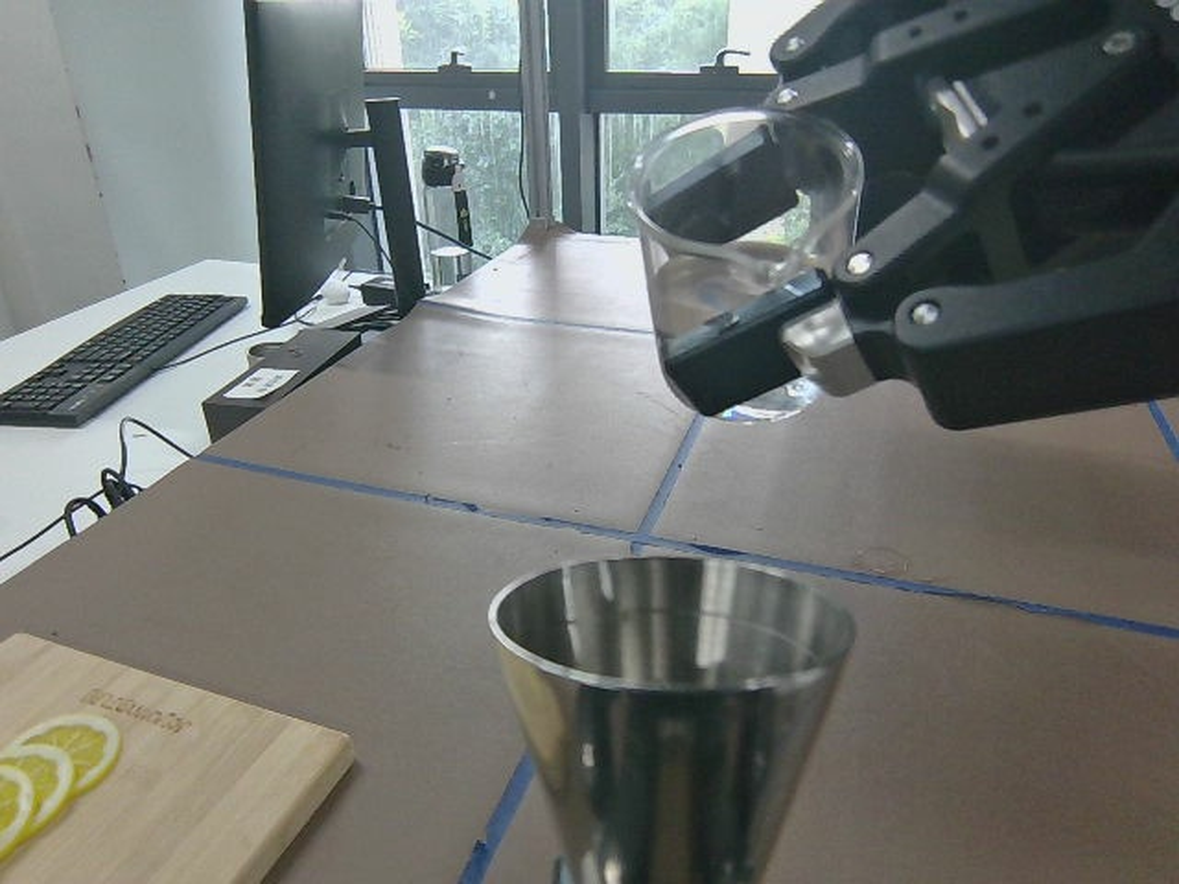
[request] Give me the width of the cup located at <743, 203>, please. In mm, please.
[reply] roughly 50 mm
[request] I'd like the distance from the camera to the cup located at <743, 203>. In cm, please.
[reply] About 19.4 cm.
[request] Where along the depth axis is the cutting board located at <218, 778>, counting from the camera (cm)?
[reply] Roughly 41.5 cm.
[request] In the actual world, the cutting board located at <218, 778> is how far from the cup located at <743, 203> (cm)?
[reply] 37.6 cm
